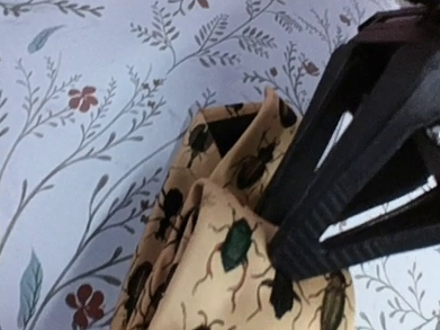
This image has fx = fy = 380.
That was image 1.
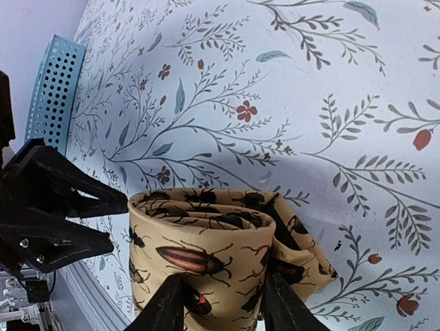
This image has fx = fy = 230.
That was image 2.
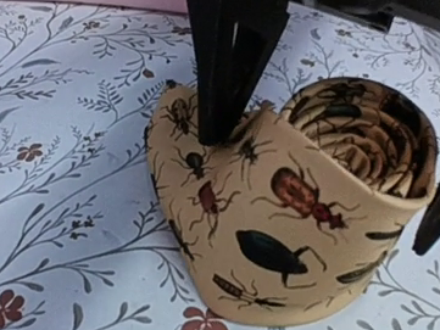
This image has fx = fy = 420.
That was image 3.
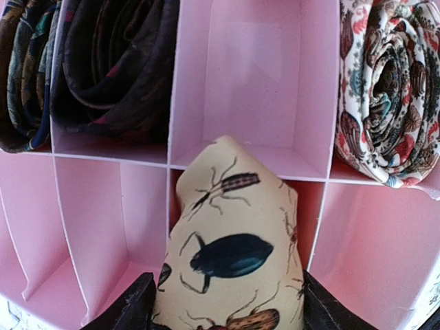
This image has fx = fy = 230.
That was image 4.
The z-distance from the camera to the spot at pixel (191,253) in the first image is 0.105 m.
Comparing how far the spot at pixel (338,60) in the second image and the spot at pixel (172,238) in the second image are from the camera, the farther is the spot at pixel (338,60) in the second image.
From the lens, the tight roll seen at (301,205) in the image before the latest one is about 0.117 m away.
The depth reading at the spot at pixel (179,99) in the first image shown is 0.183 m.
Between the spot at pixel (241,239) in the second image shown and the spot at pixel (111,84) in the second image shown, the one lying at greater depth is the spot at pixel (111,84) in the second image shown.
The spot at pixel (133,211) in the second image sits 0.100 m from the camera.
